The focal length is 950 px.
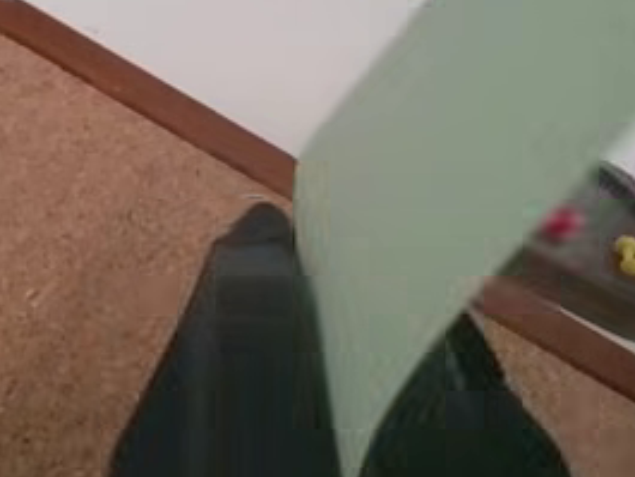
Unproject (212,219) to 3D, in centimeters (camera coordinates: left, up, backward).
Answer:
(2.7, 0.5, -23.6)

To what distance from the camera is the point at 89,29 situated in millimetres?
289

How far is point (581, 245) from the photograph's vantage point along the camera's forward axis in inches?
12.42

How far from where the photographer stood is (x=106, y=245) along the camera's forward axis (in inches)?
8.28

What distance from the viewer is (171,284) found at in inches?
8.31

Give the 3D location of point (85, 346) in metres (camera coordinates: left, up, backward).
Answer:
(0.047, -0.022, -0.186)

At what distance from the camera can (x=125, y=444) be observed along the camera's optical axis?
2.63 inches

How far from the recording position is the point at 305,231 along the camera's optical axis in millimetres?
84

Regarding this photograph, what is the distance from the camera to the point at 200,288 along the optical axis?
0.245 feet

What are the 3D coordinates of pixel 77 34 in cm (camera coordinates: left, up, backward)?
(6.9, 5.9, -26.3)

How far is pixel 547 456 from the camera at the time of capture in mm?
68

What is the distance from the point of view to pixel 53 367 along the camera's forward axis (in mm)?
179
